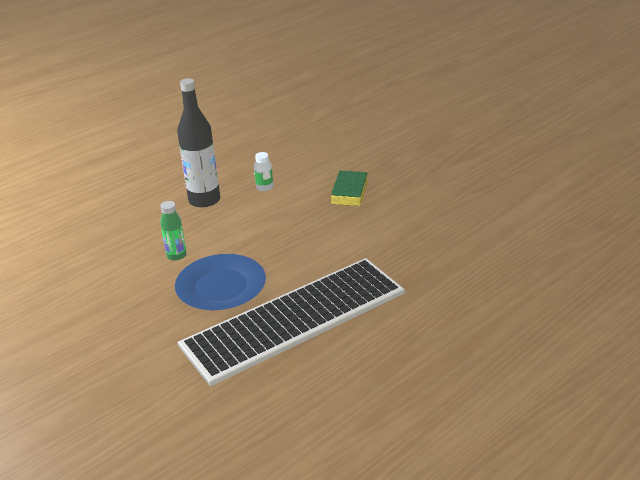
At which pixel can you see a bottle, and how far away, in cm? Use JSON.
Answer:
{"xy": [263, 172], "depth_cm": 197.0}

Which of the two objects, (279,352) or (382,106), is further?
(382,106)

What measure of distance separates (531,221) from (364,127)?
58.6cm

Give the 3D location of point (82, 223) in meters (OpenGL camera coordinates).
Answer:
(-0.545, 0.038, -1.921)

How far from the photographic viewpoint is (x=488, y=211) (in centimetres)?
188.6

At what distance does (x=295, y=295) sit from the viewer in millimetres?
1646

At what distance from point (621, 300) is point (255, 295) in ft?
2.332

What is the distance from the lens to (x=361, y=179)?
196.5cm

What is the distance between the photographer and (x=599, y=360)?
4.874 ft

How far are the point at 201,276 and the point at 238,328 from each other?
8.01 inches

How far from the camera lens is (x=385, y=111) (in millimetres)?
2310

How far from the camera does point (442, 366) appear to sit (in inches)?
58.70

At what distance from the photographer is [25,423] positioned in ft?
4.674

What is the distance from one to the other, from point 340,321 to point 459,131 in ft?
2.686

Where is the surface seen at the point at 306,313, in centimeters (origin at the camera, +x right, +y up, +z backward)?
(-2.6, -14.1, -160.5)

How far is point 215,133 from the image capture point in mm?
2250

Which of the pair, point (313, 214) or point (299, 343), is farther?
point (313, 214)

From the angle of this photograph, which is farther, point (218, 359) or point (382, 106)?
point (382, 106)
